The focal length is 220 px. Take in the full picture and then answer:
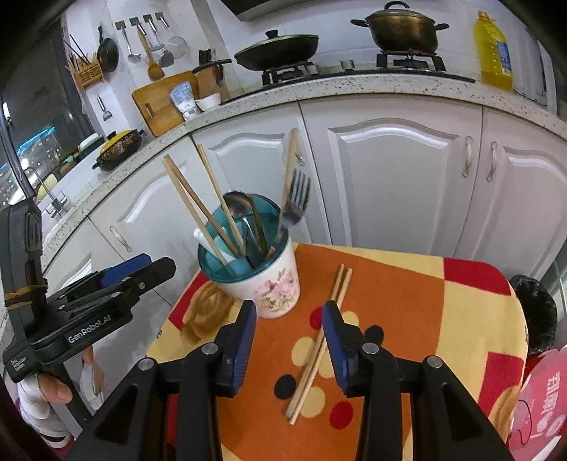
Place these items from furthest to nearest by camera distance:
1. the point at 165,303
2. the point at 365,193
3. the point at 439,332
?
the point at 165,303, the point at 365,193, the point at 439,332

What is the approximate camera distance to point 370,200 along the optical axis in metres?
0.58

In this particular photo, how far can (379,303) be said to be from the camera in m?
0.28

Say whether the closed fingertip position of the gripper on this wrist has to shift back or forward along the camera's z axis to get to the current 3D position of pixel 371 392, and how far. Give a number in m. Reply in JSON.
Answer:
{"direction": "back", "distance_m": 0.073}

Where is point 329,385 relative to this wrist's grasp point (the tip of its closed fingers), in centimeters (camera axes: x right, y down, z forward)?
(5.2, 12.6, 9.6)

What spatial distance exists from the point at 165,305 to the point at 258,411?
0.66 metres

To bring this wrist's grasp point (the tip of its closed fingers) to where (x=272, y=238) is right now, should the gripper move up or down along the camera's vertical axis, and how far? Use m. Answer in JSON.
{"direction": "up", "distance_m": 0.054}

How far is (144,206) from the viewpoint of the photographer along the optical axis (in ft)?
1.96

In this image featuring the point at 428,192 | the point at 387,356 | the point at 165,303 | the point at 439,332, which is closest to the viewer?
the point at 387,356

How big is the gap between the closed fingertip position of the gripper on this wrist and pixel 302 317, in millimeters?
185

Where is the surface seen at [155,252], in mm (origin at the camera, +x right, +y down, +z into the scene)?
(-451, 3, 664)

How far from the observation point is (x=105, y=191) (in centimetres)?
44.9

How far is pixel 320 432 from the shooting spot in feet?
0.61

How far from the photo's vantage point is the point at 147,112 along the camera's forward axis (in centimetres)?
68.8

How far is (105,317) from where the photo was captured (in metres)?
0.09

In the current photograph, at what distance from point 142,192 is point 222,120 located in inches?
13.53

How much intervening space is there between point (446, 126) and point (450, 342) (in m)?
0.43

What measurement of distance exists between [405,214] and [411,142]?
0.22 meters

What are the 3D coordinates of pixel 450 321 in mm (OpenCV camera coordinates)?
(222, 94, 222)

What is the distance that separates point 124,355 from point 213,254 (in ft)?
2.23

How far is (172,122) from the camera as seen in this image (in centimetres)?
80.9

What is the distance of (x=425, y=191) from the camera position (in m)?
0.47

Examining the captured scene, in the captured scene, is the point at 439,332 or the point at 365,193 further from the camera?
the point at 365,193

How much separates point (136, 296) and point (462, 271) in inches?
16.06

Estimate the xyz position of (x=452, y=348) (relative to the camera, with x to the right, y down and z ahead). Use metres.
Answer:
(0.214, 0.123, 0.198)

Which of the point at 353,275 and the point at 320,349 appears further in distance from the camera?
the point at 353,275

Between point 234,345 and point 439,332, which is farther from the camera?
point 439,332
